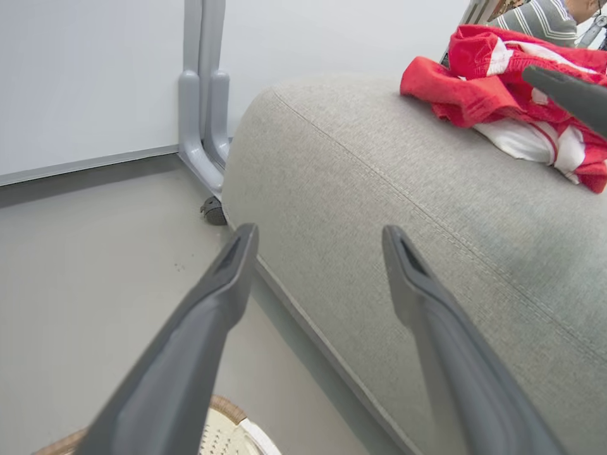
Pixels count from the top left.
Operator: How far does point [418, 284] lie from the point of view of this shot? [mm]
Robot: Around 74 millimeters.
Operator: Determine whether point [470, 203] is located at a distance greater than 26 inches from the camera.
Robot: no
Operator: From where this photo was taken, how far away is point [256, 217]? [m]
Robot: 0.421 meters or so.
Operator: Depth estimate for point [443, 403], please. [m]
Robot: Roughly 0.058 meters from the viewpoint.
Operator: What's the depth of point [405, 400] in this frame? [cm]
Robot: The depth is 31.4 centimeters.
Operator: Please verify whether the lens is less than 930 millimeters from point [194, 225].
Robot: yes
